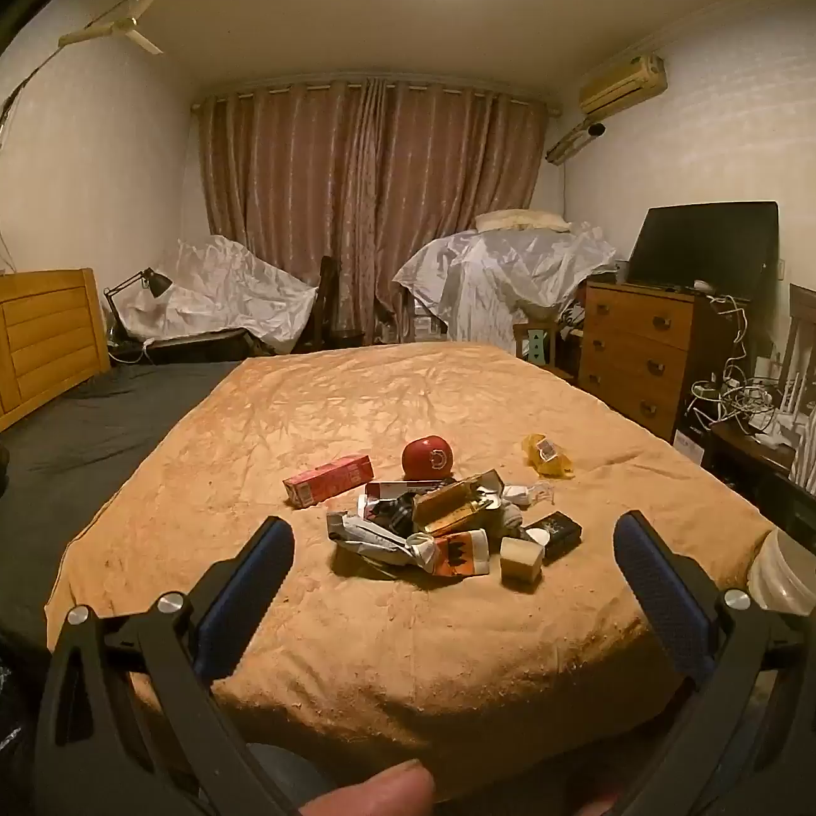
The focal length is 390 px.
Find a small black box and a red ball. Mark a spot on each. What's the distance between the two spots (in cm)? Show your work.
Small black box: pixel (553, 534), depth ≈ 43.9 cm
Red ball: pixel (427, 458), depth ≈ 56.4 cm
Offset across the image ≈ 17.8 cm
Depth offset = 56.4 - 43.9 = 12.5 cm
Distance = √(offset across the image² + depth offset²) = √(17.8² + 12.5²) = 21.8 cm
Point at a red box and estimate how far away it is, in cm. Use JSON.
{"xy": [328, 479], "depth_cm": 53.2}
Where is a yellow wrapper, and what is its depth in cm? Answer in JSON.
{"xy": [547, 457], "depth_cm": 60.0}
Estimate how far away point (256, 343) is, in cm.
179.1
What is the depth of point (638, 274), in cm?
176.2
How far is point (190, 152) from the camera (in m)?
1.860
